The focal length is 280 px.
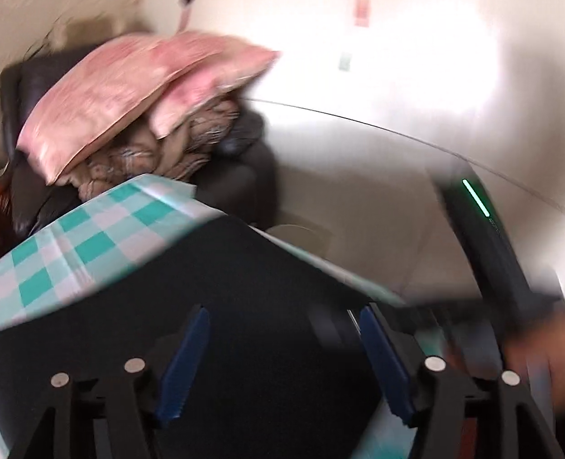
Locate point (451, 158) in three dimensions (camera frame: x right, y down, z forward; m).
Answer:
(0.547, -0.238, 0.773)

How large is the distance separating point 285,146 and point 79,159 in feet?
2.533

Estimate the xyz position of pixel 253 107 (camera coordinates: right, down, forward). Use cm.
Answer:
(-11.7, -49.6, 105.4)

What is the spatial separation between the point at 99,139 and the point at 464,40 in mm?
1027

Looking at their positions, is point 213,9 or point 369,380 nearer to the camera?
point 369,380

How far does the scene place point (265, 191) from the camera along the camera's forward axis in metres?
0.996

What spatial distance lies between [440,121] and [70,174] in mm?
1028

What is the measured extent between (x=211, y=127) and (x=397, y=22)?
0.681 metres

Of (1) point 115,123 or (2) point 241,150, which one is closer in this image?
(1) point 115,123

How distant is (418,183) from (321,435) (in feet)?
2.900

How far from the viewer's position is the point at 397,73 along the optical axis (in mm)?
738

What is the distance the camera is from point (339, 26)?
2.435 ft

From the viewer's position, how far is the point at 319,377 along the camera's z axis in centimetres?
21.6

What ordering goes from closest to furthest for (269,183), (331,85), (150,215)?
1. (150,215)
2. (331,85)
3. (269,183)

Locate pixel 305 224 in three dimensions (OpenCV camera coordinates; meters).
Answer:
(0.098, -0.021, 1.199)

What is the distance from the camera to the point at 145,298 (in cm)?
27.3

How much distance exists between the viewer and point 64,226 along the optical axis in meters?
0.389

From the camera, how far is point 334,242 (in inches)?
45.62

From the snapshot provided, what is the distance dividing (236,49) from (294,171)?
0.538 m

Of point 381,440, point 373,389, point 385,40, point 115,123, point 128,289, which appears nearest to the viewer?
point 381,440

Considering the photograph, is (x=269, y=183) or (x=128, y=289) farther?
(x=269, y=183)

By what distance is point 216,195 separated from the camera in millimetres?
763

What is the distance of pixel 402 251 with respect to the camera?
102.2 centimetres
